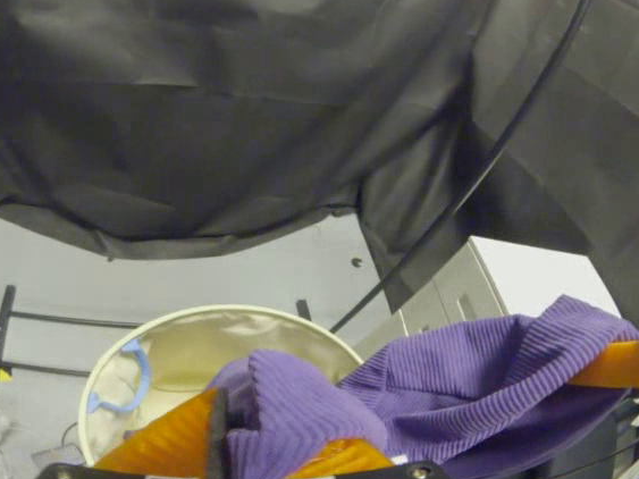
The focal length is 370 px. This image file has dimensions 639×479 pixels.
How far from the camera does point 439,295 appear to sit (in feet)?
2.392

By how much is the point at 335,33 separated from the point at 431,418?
0.940 m

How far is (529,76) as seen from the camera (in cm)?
82.9

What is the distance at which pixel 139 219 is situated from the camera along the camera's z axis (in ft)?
2.879

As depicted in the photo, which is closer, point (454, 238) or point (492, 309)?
point (492, 309)

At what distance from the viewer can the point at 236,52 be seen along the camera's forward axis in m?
0.717

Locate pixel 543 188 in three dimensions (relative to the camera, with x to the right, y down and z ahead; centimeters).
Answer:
(74.3, -16.1, 101.3)

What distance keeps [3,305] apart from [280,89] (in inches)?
36.26

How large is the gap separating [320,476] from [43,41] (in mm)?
928

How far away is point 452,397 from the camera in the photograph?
0.576ft

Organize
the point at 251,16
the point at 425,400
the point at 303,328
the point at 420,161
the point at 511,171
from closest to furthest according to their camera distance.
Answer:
the point at 425,400 < the point at 303,328 < the point at 251,16 < the point at 511,171 < the point at 420,161

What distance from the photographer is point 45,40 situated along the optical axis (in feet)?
1.674

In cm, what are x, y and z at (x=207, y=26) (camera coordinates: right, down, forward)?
(-22.8, -54.2, 65.2)

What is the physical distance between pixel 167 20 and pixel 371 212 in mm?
1074

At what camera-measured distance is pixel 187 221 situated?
3.138ft

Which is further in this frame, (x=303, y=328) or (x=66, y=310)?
(x=66, y=310)

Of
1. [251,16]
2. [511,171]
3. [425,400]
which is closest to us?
[425,400]

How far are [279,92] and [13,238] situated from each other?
83.6 cm

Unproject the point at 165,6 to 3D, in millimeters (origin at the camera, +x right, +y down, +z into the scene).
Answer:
(-310, -583, 586)

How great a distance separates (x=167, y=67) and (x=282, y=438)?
832 mm

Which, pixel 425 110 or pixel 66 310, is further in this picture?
pixel 425 110

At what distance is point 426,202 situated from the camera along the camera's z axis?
54.52 inches

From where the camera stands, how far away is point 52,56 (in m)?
0.542
